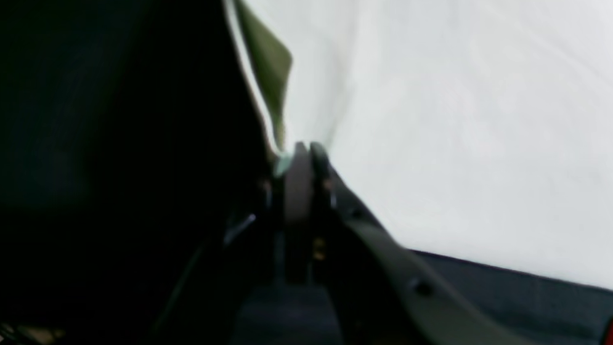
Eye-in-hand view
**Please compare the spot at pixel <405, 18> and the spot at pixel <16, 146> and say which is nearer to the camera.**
the spot at pixel <16, 146>

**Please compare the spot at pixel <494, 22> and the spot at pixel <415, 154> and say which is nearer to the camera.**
the spot at pixel <415, 154>

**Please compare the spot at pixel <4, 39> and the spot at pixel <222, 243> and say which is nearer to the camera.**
the spot at pixel <222, 243>

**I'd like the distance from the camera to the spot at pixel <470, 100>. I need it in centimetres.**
17.6cm

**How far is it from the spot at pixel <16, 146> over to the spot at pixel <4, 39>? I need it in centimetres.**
3.3cm

